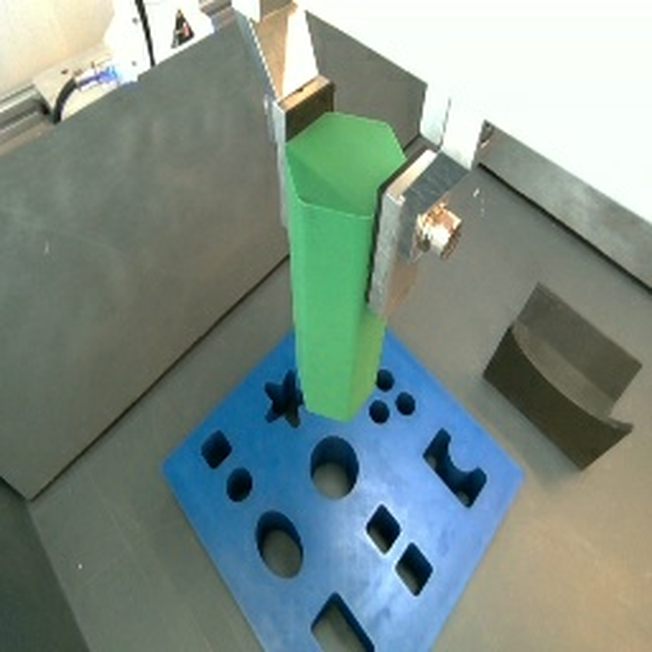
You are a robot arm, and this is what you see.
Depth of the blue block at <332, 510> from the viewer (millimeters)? 338 millimeters
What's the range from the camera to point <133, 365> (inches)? 16 inches
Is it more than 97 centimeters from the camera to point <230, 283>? nope
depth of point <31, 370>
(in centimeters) 34 centimeters
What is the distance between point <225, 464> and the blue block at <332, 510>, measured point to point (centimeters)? 10 centimeters
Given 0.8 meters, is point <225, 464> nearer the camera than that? yep
